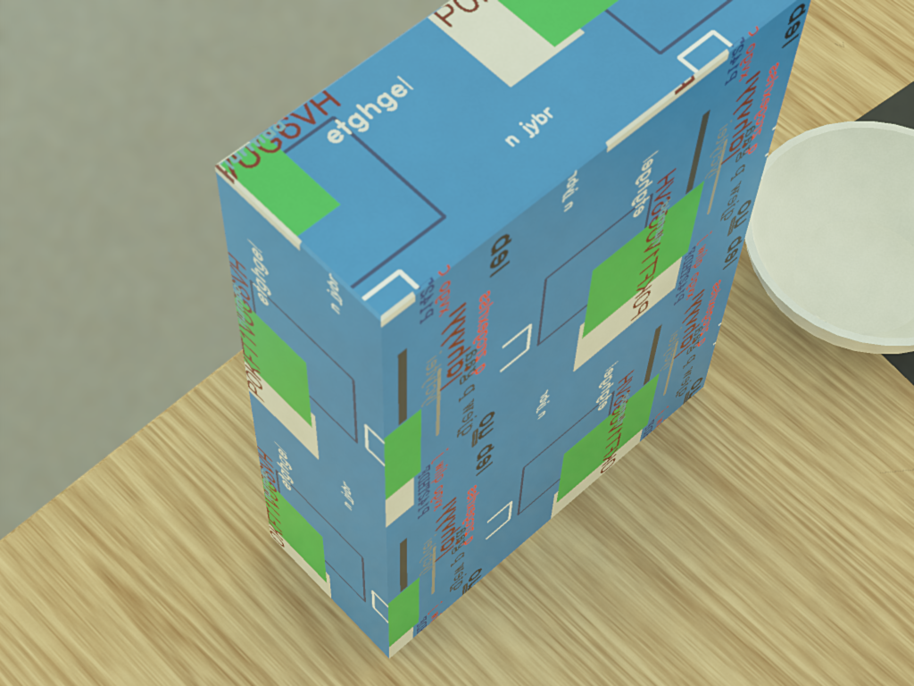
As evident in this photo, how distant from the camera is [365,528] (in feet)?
1.767

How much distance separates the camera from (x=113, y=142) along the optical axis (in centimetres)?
108.7

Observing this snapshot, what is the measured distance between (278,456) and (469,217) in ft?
0.491

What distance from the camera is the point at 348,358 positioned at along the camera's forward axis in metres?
0.460

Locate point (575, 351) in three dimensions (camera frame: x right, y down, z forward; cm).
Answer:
(3.4, 0.2, 53.9)

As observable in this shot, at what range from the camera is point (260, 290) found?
480mm

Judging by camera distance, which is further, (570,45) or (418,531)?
(418,531)

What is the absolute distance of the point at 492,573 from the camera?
62.7 centimetres

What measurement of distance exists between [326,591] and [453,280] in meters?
0.208

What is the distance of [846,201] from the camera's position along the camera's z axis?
699 millimetres

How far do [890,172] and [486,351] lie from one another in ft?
0.875

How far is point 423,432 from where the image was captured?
0.494 meters

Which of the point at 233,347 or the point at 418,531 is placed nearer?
the point at 418,531

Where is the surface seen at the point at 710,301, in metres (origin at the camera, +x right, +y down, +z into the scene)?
(0.082, -0.014, 0.602)

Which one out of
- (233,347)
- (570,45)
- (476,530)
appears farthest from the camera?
(233,347)

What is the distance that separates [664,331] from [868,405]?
114 millimetres

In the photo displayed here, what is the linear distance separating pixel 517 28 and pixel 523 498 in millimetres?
182

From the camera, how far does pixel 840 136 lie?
68.6 cm

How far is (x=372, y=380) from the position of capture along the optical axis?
45.6 cm

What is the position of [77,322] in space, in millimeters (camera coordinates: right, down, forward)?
(-244, -13, 1188)

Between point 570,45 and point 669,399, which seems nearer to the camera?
point 570,45

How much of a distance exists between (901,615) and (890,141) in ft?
0.589

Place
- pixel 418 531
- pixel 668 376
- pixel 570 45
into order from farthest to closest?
pixel 668 376 → pixel 418 531 → pixel 570 45
